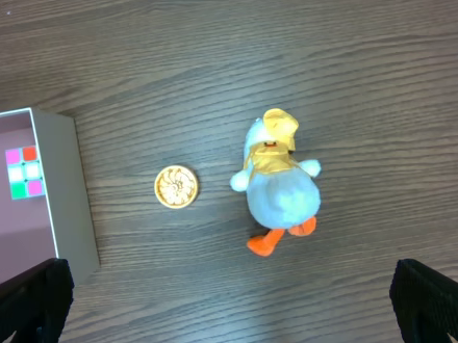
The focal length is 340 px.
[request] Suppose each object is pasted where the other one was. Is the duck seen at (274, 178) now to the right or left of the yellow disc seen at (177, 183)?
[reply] Left.
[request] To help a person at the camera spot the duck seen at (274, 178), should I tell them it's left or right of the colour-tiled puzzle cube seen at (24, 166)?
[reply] Right.
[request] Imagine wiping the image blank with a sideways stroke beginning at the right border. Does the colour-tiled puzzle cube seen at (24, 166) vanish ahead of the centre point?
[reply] No.
